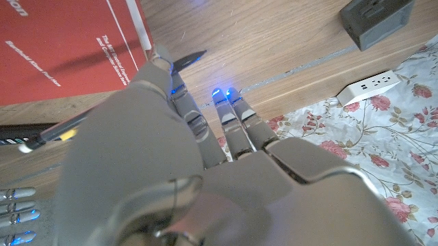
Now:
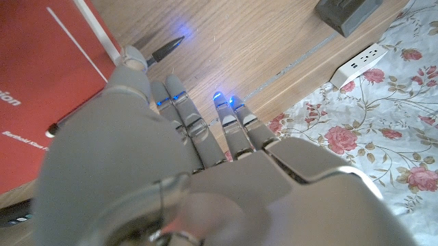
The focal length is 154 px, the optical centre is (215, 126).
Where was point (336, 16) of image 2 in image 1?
[358, 25]
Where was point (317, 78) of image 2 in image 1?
[324, 90]
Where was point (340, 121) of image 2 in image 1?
[335, 137]
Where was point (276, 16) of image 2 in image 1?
[299, 8]
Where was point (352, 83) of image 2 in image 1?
[357, 104]
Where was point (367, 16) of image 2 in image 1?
[389, 34]
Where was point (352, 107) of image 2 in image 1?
[350, 127]
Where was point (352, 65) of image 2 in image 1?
[362, 86]
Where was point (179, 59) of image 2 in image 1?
[192, 24]
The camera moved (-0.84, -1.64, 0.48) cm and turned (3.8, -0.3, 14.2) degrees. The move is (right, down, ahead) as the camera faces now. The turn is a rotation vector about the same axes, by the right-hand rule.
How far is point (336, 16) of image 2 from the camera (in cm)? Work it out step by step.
In image 1: (358, 25)
Lens distortion: small, but non-square pixels can throw off triangulation
Estimated depth ≈ 22.7 cm
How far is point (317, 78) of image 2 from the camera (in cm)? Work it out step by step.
In image 1: (324, 90)
Lens distortion: small
Without the rotation = (324, 90) rotated by (-3.8, 0.3, -14.2) degrees = (312, 75)
Disparity in x = 312 − 317 = -5 px, too small to triangulate
Estimated depth ≈ 48.8 cm
